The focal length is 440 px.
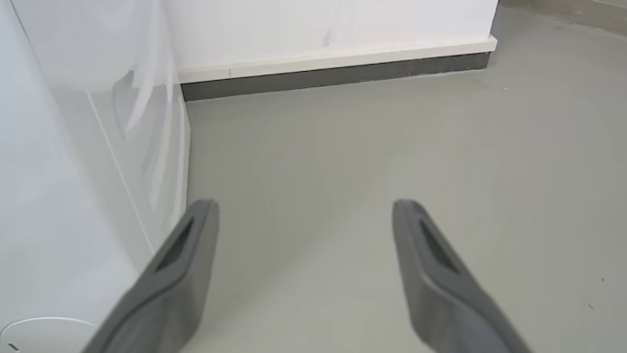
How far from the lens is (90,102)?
1.115 feet

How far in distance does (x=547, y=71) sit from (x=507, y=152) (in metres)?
0.337

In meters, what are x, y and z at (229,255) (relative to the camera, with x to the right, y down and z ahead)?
(-0.129, 0.119, 0.669)

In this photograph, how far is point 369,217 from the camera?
72.3cm

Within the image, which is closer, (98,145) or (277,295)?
(98,145)

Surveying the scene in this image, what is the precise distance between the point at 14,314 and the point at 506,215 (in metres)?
0.681

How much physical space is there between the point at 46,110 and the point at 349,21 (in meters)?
0.730

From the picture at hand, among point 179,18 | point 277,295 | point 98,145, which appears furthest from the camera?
point 179,18

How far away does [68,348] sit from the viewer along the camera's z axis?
1.588 feet

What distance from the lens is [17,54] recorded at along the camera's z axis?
253 mm

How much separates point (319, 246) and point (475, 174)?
0.320m

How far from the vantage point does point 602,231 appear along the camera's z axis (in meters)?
0.696

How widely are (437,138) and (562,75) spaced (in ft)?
1.312

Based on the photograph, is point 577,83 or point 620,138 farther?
point 577,83

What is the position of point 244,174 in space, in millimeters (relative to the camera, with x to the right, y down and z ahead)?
(-127, -5, 805)

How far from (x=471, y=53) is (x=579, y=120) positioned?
0.875ft

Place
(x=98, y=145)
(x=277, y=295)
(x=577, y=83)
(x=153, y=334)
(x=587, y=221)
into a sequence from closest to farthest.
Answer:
(x=153, y=334), (x=98, y=145), (x=277, y=295), (x=587, y=221), (x=577, y=83)

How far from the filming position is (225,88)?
0.983 meters

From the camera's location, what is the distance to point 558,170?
0.799 meters

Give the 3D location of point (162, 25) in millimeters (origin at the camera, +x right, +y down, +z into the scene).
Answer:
(-255, -255, 739)

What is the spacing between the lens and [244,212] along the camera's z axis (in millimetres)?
735

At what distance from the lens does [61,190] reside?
1.074 ft

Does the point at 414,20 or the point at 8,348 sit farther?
the point at 414,20
